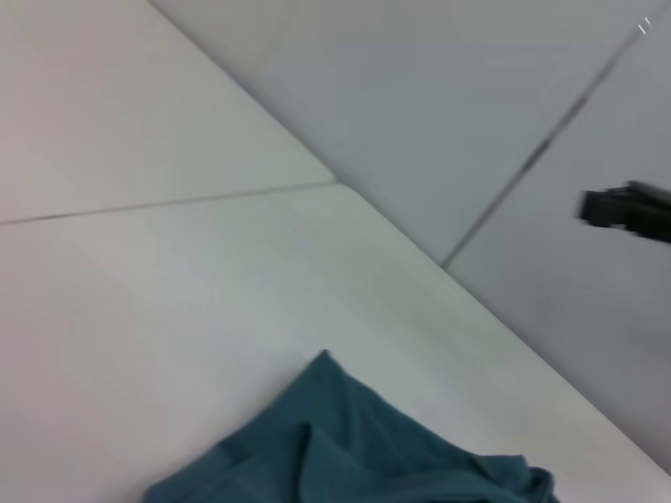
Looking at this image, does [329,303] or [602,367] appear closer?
[329,303]

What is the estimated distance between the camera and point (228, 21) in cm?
92.2

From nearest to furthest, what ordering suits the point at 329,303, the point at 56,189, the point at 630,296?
the point at 56,189, the point at 329,303, the point at 630,296

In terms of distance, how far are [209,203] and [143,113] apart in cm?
14.7

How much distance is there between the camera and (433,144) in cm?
80.4

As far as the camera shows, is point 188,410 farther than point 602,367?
No

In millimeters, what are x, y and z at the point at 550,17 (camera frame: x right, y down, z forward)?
(244, -263, 710)

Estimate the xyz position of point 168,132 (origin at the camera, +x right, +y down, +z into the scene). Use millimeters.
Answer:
(-171, -131, 683)

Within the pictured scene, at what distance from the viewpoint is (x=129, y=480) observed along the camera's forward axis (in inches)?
13.40

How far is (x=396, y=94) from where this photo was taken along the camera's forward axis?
2.674 feet

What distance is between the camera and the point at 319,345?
21.12 inches

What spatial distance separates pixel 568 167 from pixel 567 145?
25 millimetres

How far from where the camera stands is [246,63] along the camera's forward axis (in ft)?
3.029

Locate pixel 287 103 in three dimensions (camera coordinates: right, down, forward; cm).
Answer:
(-5.8, -21.5, 90.3)

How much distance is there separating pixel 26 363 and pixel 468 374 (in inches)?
16.67

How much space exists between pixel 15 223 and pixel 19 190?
0.041m

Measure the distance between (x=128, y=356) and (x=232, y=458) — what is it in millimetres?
92

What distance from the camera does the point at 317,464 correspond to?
1.362 ft

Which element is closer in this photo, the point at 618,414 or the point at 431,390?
the point at 431,390

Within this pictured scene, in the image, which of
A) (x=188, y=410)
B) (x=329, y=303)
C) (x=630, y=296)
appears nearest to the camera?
(x=188, y=410)

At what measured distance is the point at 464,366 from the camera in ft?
2.151

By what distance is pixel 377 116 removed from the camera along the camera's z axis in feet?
2.740

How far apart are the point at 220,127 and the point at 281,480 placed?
0.489 metres
